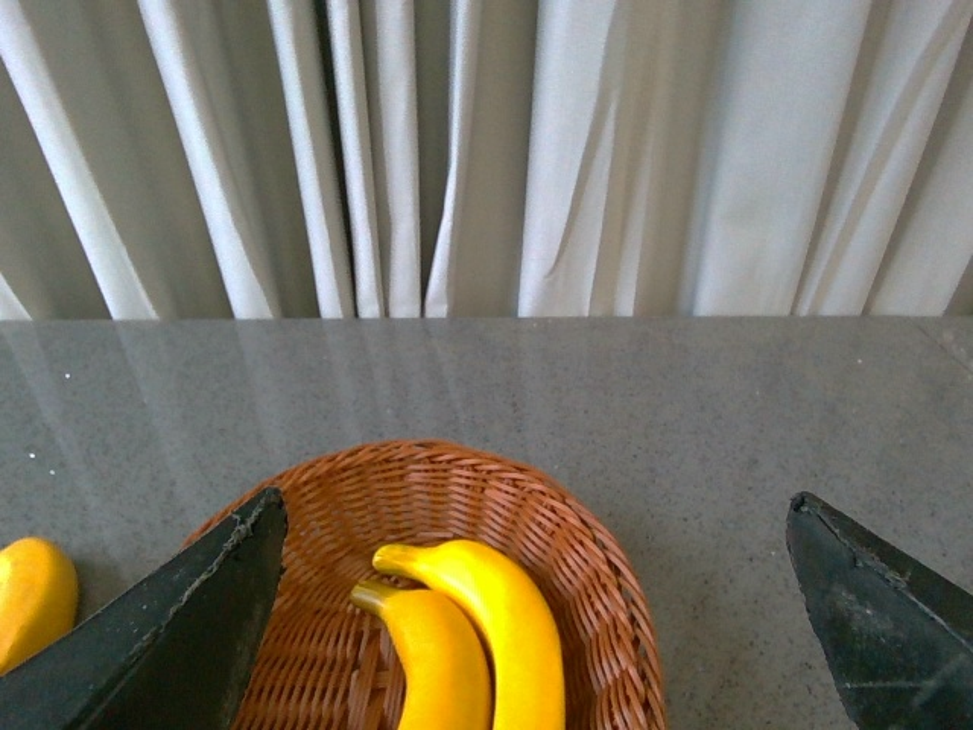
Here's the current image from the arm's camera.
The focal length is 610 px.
1. How far off is the banana located at (x=475, y=574) from the hand's fingertips? Round it. Spell it out.
nine inches
2. How far am I from the wicker basket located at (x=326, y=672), measured at the fingertips? Round it. Spell it out.
ten inches
